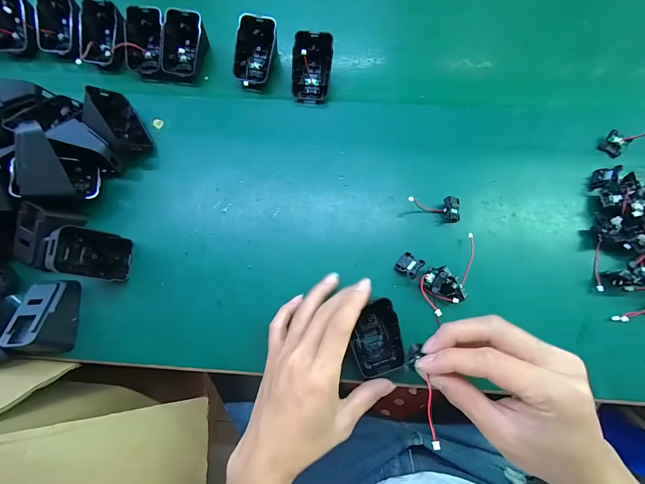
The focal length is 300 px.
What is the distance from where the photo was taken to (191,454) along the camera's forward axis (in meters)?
0.309

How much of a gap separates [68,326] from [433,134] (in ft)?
1.389

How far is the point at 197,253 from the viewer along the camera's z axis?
1.004ft

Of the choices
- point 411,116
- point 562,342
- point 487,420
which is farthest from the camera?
point 411,116

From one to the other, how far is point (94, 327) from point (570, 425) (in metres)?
0.392

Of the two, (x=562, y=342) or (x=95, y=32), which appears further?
(x=95, y=32)

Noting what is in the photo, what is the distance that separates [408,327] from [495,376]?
0.106m

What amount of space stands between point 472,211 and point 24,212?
1.443ft

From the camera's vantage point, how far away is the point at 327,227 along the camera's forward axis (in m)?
0.311

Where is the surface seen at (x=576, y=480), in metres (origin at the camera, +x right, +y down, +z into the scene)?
(0.158, 0.148, 0.184)

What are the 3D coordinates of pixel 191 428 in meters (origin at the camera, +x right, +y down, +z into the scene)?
(-0.140, 0.200, 0.318)

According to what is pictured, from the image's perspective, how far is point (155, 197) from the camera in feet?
1.065

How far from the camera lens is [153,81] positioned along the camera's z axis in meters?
0.368

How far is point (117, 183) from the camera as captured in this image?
0.326 m

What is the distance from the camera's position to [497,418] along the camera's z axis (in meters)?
0.195

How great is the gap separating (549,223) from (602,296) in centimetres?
8.3

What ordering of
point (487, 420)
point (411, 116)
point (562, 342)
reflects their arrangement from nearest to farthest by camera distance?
point (487, 420) → point (562, 342) → point (411, 116)

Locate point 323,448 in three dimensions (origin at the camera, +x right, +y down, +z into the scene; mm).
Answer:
(1, 157, 225)

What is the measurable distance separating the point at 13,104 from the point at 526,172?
541mm

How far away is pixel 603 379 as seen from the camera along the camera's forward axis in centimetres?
26.9

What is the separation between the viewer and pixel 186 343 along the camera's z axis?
29.2cm

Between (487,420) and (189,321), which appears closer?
(487,420)

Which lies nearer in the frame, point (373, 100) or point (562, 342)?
point (562, 342)
